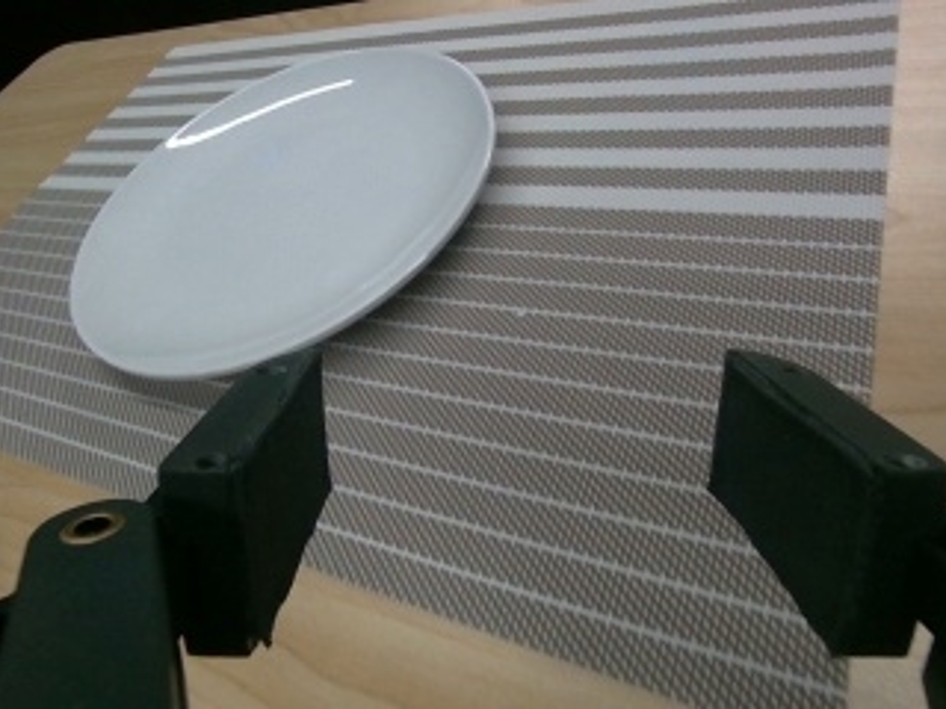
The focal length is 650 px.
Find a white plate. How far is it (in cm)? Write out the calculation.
Location: (276, 220)
Edge pixels: (83, 339), (484, 89)
Span in pixels = sqrt((484 - 83)^2 + (339 - 89)^2) = 473 px
Actual span: about 19.5 cm
Distance from the camera = focal length * actual span / span in pixels = 650 * 19.5 / 473 = 26.8 cm
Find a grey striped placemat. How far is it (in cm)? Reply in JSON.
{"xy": [666, 240], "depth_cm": 22.0}
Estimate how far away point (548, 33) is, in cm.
32.0
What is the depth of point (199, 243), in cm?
29.9
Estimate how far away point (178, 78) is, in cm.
43.2
